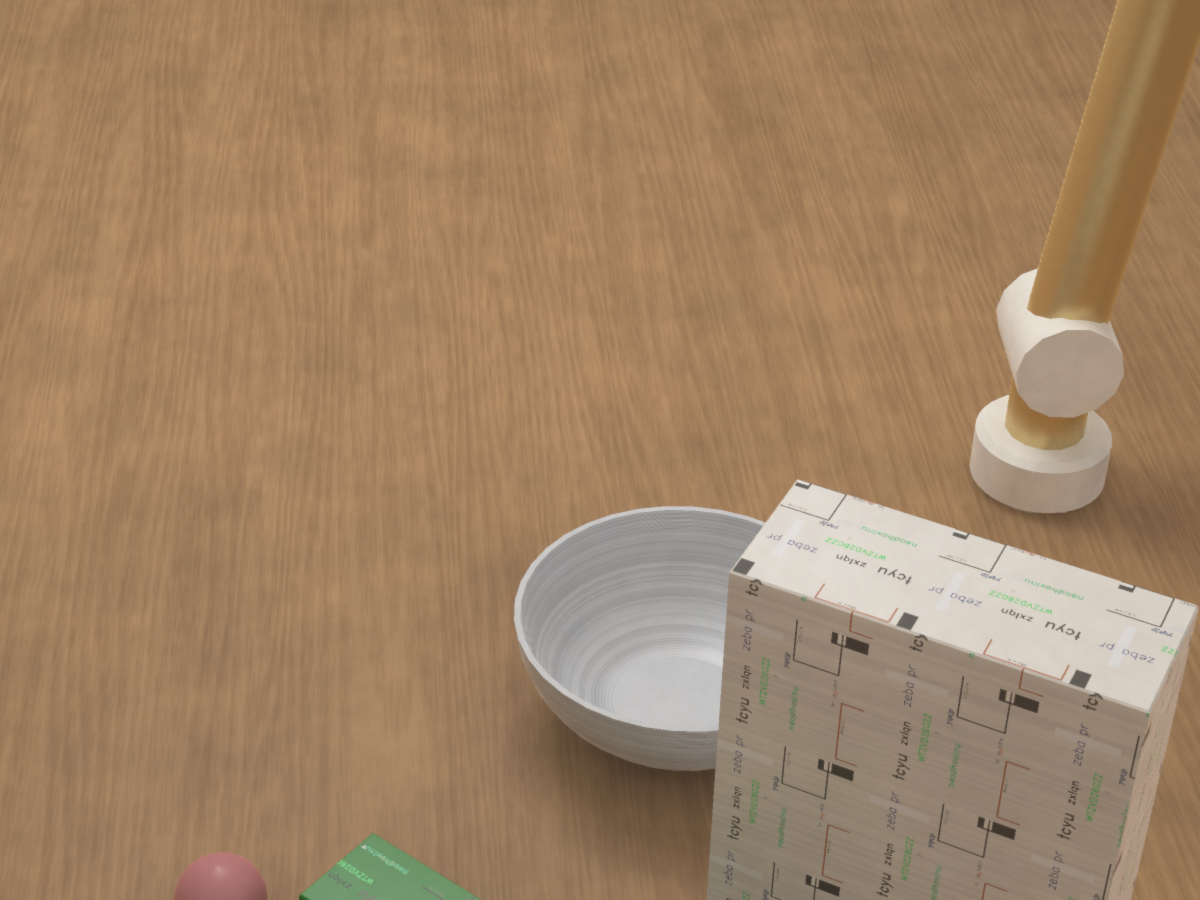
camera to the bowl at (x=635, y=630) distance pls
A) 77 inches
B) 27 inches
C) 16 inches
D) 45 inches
D)
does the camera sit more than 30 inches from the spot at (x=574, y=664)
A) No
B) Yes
B)
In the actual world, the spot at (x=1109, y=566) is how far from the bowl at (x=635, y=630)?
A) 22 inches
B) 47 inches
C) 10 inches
C)
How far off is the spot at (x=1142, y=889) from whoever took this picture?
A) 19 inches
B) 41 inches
B)
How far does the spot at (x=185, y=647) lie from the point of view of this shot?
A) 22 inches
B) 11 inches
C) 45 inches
C)
